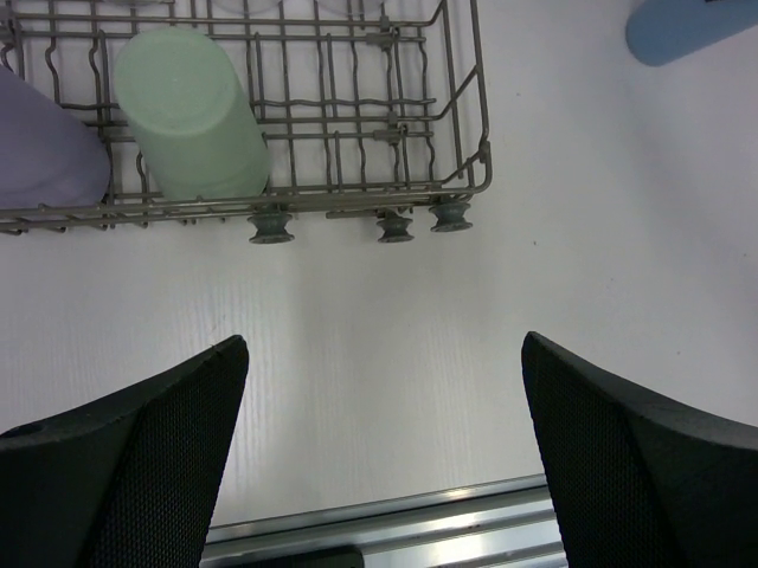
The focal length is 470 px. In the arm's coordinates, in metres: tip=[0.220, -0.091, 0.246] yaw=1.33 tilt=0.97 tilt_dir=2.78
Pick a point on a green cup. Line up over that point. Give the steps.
Green cup: at (191, 113)
Where the gripper would land: (333, 332)
Error right in the image ≈ -0.082 m
Error up in the image ≈ 0.114 m
Image right, in the arm's axes = (cos(yaw), sin(yaw)) = (cos(1.33), sin(1.33)) = (0.238, 0.971)
Image up, in the arm's axes = (-sin(yaw), cos(yaw)) = (-0.971, 0.238)
Move = error right · image right + error up · image up = -0.082 · (0.238, 0.971) + 0.114 · (-0.971, 0.238) = (-0.130, -0.052) m
New position = tip + move = (0.220, -0.091) + (-0.130, -0.052) = (0.090, -0.143) m
Distance to move = √((-0.130)² + (-0.052)²) = 0.140 m
Already lined up (within 0.02 m)? 0.140 ≥ 0.02, so no
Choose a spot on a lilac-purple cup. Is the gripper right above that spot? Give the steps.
Lilac-purple cup: at (42, 155)
Where the gripper would land: (333, 332)
Error right in the image ≈ -0.176 m
Error up in the image ≈ 0.104 m
Image right, in the arm's axes = (cos(yaw), sin(yaw)) = (cos(1.33), sin(1.33)) = (0.238, 0.971)
Image up, in the arm's axes = (-sin(yaw), cos(yaw)) = (-0.971, 0.238)
Move = error right · image right + error up · image up = -0.176 · (0.238, 0.971) + 0.104 · (-0.971, 0.238) = (-0.143, -0.146) m
New position = tip + move = (0.220, -0.091) + (-0.143, -0.146) = (0.077, -0.237) m
Distance to move = √((-0.143)² + (-0.146)²) = 0.204 m
Lined up (within 0.02 m)? 0.204 ≥ 0.02, so no
